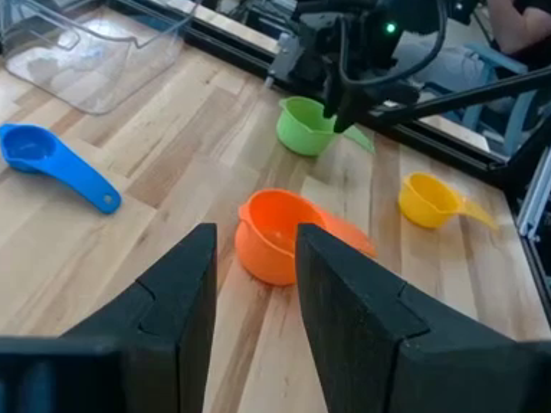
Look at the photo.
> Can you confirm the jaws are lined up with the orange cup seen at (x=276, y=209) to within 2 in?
no
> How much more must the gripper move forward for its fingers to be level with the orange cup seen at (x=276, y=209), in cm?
Approx. 32.0 cm.
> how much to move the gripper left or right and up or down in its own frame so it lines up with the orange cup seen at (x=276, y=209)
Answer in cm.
Right: 4.4 cm and down: 14.2 cm.
